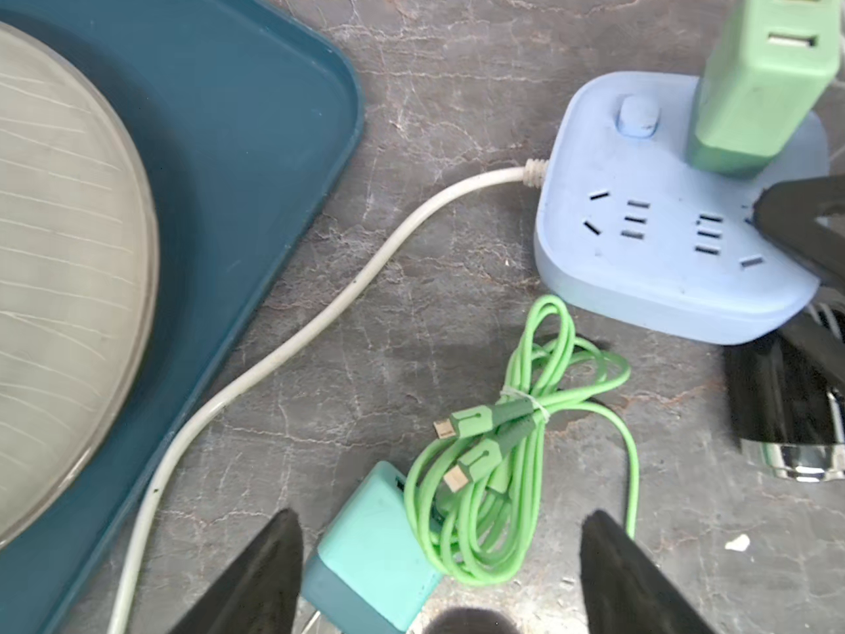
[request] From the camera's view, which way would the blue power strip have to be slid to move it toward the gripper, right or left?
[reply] Left
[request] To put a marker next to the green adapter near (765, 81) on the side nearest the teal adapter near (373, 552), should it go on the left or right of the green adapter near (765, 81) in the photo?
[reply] Left
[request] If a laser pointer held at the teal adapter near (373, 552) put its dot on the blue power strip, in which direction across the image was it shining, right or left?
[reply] Right
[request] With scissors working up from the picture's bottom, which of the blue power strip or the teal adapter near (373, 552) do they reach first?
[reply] The teal adapter
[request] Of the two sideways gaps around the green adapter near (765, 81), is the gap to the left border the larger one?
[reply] Yes
